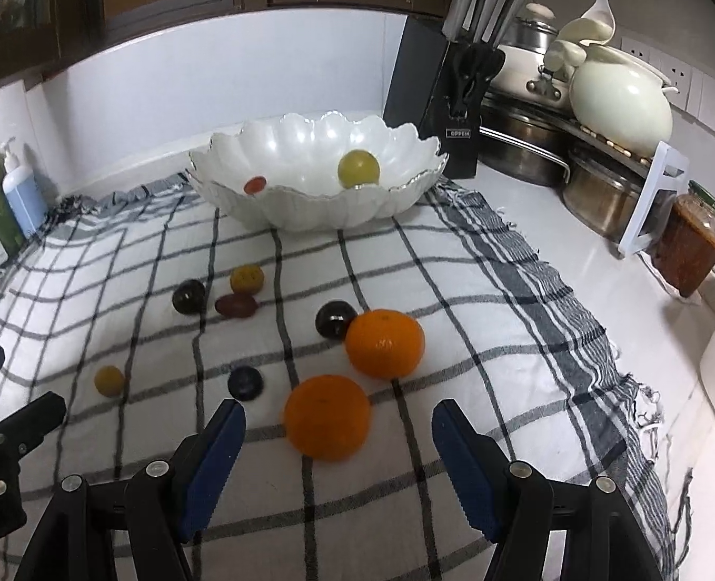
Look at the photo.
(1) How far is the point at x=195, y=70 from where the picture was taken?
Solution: 13.9 in
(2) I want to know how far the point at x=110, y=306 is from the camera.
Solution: 9.1 in
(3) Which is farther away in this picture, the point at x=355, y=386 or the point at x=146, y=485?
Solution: the point at x=355, y=386
